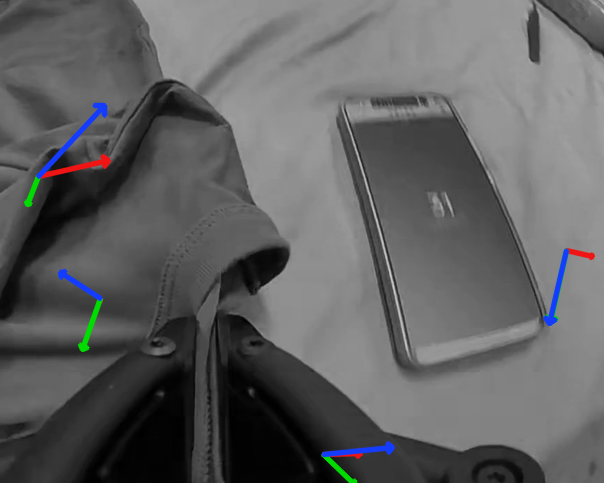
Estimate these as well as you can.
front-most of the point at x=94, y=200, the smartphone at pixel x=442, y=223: The point at x=94, y=200
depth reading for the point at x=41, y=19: 20 centimeters
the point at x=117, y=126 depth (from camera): 13 centimeters
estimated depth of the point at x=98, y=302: 11 centimeters
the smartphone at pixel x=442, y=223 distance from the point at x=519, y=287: 5 centimeters
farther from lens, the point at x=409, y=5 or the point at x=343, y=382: The point at x=409, y=5
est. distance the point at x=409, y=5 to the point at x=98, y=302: 34 centimeters
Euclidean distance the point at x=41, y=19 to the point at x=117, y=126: 16 centimeters
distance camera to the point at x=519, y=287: 17 centimeters
